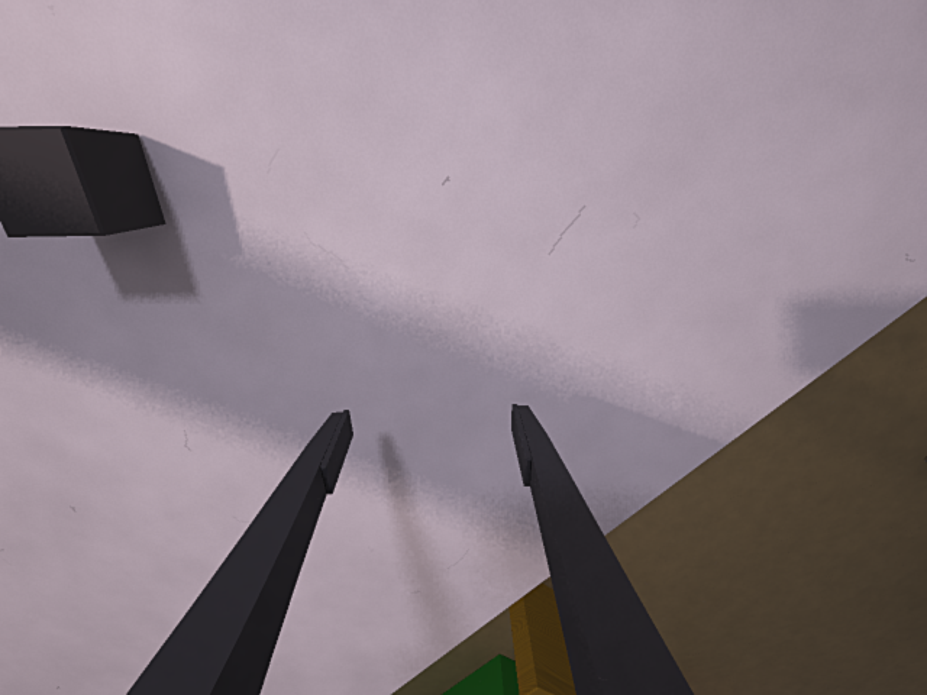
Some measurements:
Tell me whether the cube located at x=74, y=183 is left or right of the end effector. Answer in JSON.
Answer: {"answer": "left"}
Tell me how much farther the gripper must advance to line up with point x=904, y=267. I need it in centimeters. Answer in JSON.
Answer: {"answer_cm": 3.0}
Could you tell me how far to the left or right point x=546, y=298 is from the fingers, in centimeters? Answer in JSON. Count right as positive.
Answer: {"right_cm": 4.5}
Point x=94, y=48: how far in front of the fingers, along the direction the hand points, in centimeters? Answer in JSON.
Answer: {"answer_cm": 3.4}
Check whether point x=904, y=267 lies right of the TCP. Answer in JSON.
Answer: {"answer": true}
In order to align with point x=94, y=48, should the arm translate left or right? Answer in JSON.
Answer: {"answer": "left"}
